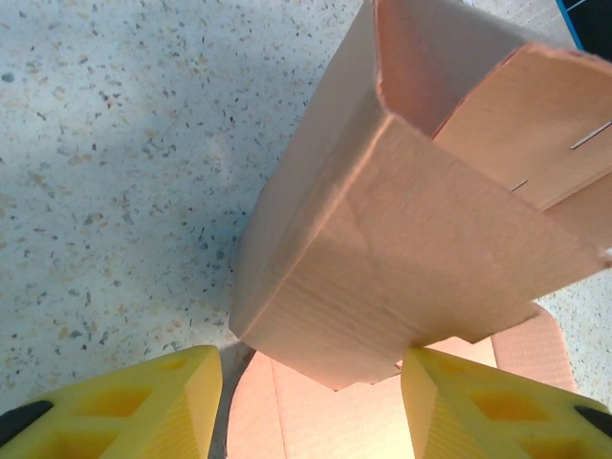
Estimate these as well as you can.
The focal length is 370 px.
1. Do you think point 82,124 or point 567,21 is closer to the camera?
point 82,124
2. delta depth point 578,292 vs point 63,64?
191 mm
3. Which is nearer in depth, point 105,72 or point 368,242?
point 368,242
